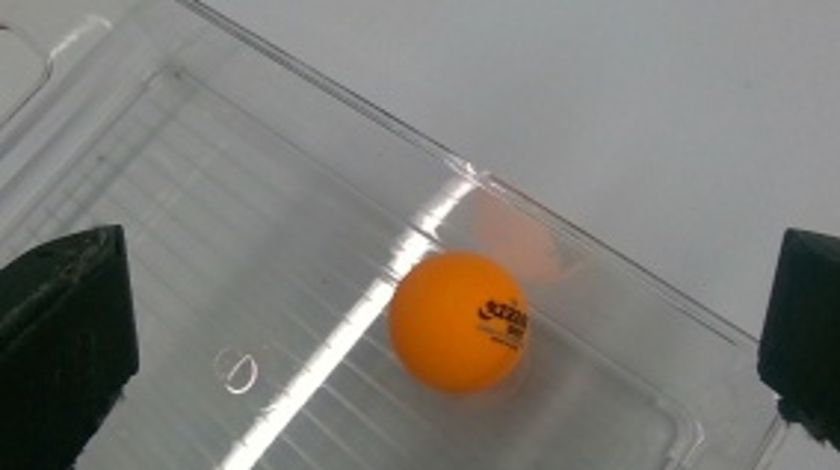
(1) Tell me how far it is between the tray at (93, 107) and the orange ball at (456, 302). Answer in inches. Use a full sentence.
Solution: The estimated distance from the orange ball at (456, 302) to the tray at (93, 107) is 8.0 in.
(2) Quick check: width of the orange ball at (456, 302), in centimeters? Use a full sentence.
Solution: To grasp the orange ball at (456, 302), the gripper must open about 3.8 cm.
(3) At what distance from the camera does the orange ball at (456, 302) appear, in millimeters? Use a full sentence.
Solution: The z-distance from the camera to the orange ball at (456, 302) is 169 mm.
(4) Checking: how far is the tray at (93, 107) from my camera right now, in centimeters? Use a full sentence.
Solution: Measured from the camera, the tray at (93, 107) is 28.6 cm away.
